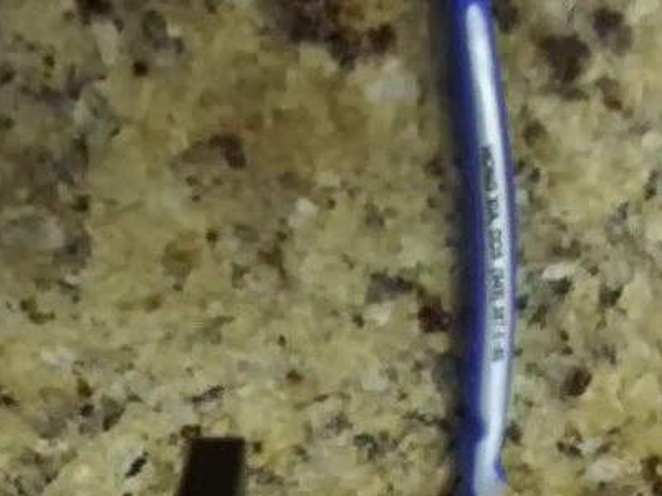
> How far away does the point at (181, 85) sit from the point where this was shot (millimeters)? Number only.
223
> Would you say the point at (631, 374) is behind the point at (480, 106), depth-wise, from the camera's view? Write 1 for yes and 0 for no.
1
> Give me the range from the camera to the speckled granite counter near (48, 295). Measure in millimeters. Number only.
238
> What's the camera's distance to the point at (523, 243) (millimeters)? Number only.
244
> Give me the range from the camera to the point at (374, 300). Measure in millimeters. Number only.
246
